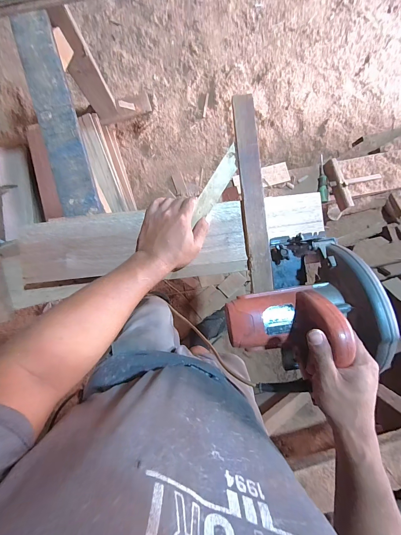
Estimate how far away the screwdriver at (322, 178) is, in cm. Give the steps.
Edges: (320, 155), (325, 203)
Actual size across the line of sight: about 19.3 cm
Size in pixels = sqrt((325 - 320)^2 + (203 - 155)^2) = 48 px
Focal length: about 260 px
Depth = focal length * actual size / size in pixels = 260 * 19.3 / 48 = 104.5 cm
